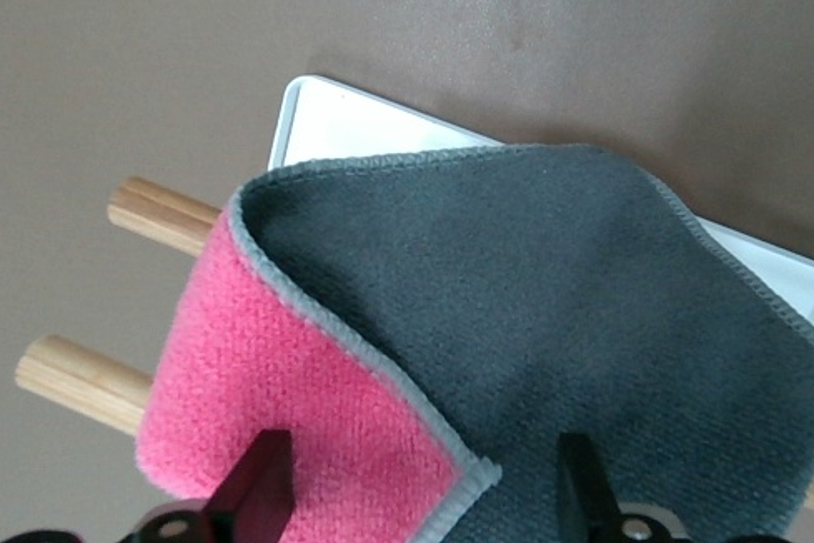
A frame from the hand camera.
How far forward must the end effector still travel before its fingertips come level with the cloth at (561,275), in m? Number only. 0.019
How far is it, along the gripper's heading, from the fingertips to the tray at (343,117), in m? Number only. 0.109
In this picture, the cloth at (561,275) is left of the gripper or right? right
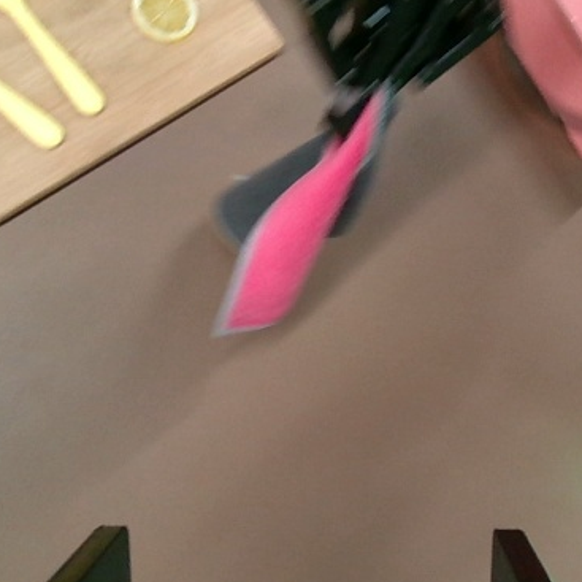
How far forward must the end effector still travel before its fingertips come level with the cloth at (302,230), in m? Number only. 0.238
In this picture, the cloth at (302,230) is left of the gripper or right? left
